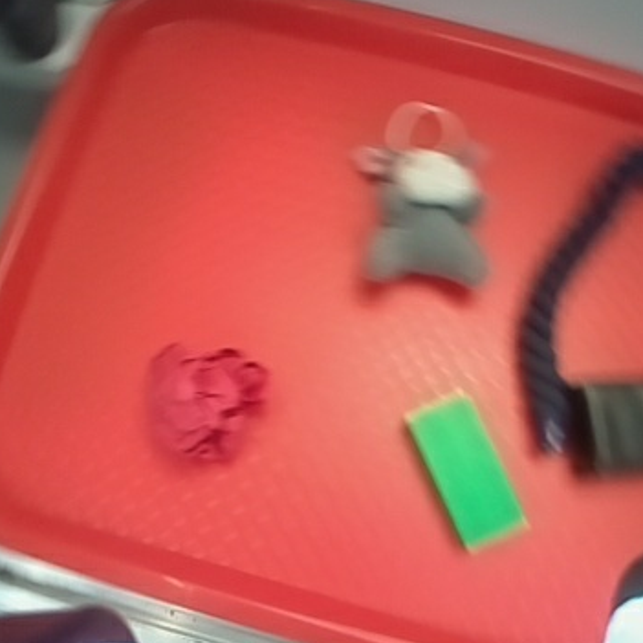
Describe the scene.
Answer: A tray with a raised rim holds a small plush toy with a ring on top, a crumpled item, a rectangular block and a long, dark, ridged, curved object. A dark boxy item sits at the right edge, and the picture is somewhat blurry.
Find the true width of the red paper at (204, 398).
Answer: 2.0 inches
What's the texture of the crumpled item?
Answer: Wrinkled, with many folds
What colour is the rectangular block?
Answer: The rectangular block is bright green.
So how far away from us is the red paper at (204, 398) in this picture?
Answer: 10.1 inches
